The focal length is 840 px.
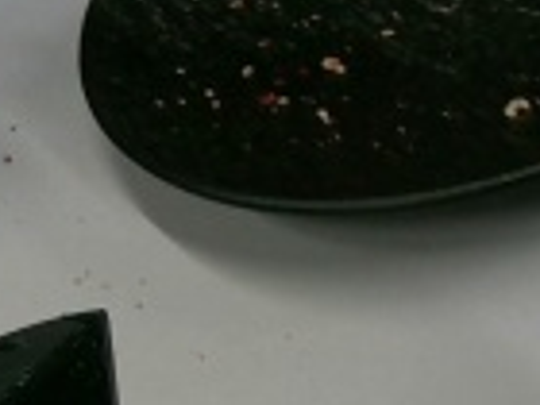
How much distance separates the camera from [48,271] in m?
0.231

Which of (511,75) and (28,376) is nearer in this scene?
(28,376)

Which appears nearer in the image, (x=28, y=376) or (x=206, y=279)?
(x=28, y=376)

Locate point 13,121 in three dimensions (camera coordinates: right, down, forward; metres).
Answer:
(-0.077, -0.025, 0.286)

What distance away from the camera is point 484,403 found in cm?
15.6

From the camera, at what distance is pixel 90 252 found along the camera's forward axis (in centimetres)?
23.0

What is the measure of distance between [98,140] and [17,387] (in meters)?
0.189

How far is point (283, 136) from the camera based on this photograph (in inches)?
8.16

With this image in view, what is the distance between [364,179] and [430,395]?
4.8 centimetres

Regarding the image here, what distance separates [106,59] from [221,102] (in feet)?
0.132

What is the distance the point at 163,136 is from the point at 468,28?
8.2cm

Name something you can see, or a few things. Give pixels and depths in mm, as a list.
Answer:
- plate [445,9]: 225 mm

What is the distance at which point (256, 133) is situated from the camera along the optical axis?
211mm

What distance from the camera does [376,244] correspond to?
0.635ft

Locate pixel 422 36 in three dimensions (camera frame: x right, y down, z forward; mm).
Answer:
(41, -44, 221)

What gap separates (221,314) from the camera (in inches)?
7.78

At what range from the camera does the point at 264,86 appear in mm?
228
